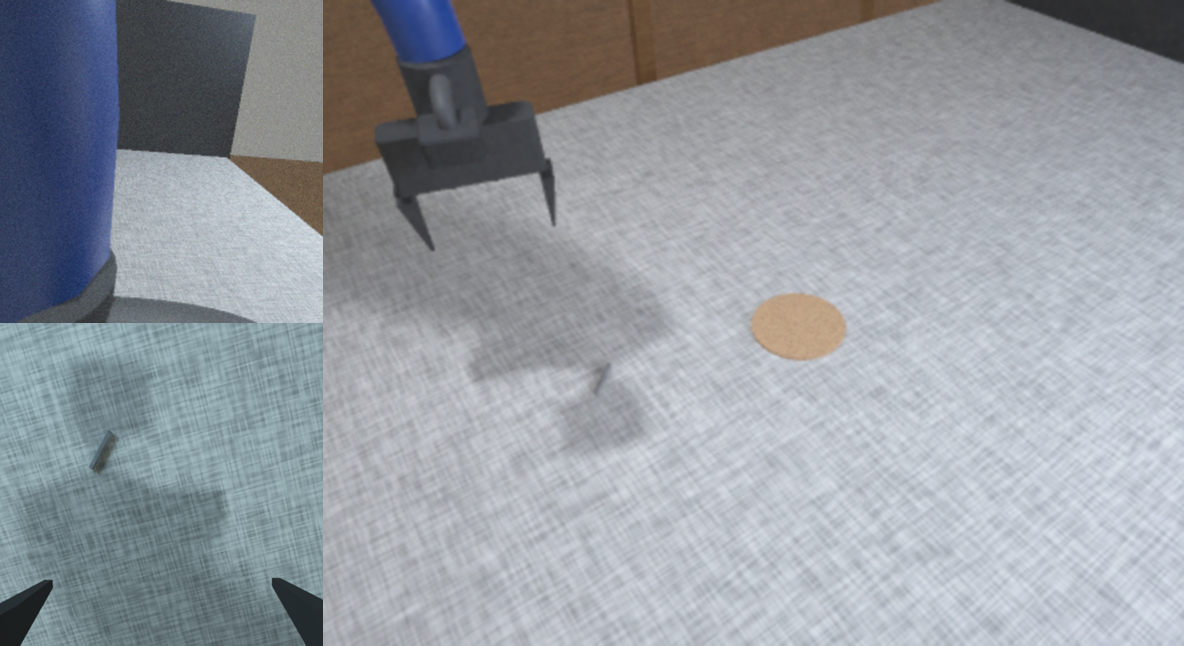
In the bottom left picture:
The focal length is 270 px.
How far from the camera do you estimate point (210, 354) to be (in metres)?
0.257

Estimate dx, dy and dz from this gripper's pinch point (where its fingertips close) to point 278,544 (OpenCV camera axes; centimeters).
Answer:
(12.4, 1.8, 15.9)

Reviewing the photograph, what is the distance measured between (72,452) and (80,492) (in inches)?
1.65

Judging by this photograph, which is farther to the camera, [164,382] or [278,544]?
[278,544]

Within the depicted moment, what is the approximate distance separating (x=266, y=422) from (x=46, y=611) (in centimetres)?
31.0

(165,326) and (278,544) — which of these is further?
(278,544)

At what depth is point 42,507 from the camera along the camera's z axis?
283mm

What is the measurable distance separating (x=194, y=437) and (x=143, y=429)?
0.052 metres

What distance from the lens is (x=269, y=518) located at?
28.0cm

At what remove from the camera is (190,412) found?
265 millimetres

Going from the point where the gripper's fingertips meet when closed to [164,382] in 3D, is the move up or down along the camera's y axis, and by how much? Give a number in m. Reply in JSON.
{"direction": "up", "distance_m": 0.146}

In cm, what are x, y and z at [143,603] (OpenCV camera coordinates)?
(-2.0, 13.1, 29.7)

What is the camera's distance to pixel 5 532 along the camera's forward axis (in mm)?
288

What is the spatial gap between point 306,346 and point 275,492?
14.3 cm

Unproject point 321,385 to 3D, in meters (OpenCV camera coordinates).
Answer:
(0.156, -0.096, 0.259)

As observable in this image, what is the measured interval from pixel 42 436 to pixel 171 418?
13.1 centimetres

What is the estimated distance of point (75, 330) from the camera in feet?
0.841

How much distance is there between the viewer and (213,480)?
275 millimetres

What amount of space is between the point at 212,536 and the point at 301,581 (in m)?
0.110

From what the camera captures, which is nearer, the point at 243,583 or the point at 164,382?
the point at 164,382

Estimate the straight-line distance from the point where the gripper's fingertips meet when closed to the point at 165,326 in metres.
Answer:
0.234

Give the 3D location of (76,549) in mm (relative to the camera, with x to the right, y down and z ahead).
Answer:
(-91, 69, 289)

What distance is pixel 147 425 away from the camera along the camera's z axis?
268mm

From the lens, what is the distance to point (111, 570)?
11.49 inches
